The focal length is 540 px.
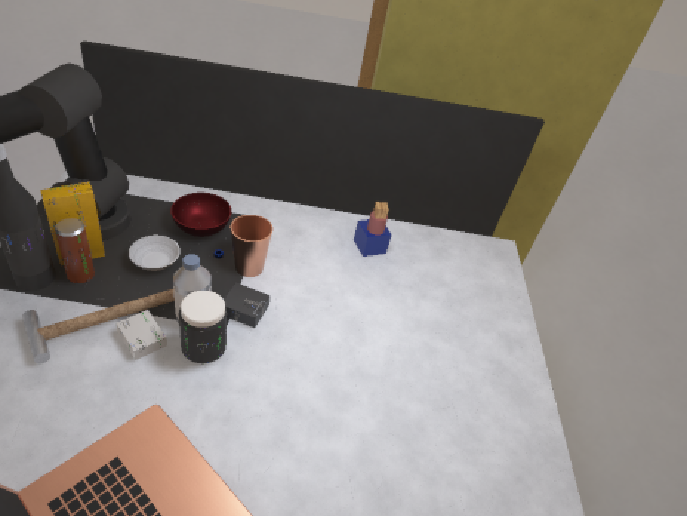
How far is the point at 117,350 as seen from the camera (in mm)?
961

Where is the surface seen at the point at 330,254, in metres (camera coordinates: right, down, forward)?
(-0.031, -0.008, 1.258)

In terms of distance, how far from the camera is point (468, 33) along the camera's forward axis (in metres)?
1.68

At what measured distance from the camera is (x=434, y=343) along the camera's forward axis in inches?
43.59

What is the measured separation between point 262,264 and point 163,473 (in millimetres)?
482

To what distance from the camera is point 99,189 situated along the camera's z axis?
1100mm

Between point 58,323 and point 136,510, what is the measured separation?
0.39 meters

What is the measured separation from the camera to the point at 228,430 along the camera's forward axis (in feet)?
2.90

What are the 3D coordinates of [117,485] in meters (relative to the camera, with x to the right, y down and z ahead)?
(-0.337, 0.339, 0.772)

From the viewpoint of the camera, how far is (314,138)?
4.792 feet

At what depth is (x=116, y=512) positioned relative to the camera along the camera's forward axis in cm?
74.6

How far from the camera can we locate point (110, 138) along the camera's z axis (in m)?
1.50

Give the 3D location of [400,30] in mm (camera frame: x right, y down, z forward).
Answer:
(173, -699, 1687)

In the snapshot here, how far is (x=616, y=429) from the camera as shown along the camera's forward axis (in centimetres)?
211.6
